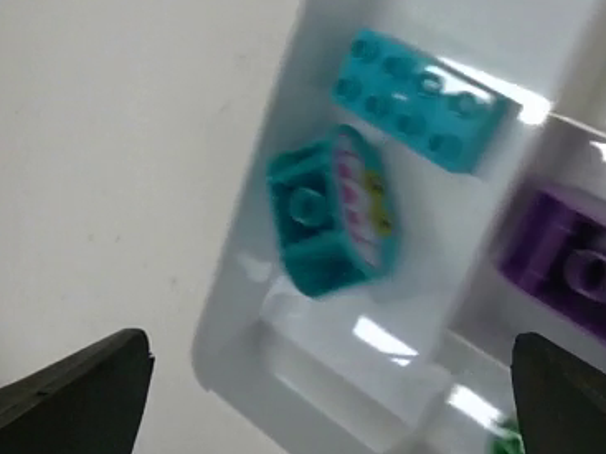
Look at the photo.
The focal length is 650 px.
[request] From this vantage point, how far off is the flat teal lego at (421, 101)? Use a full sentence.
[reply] In this image, the depth of the flat teal lego at (421, 101) is roughly 23.9 cm.
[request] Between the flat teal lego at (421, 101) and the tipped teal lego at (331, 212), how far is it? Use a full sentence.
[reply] In the real scene, the tipped teal lego at (331, 212) and the flat teal lego at (421, 101) are separated by 5.3 cm, point to point.
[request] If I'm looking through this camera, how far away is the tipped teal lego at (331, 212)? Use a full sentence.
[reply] The camera depth at the tipped teal lego at (331, 212) is 24.1 cm.
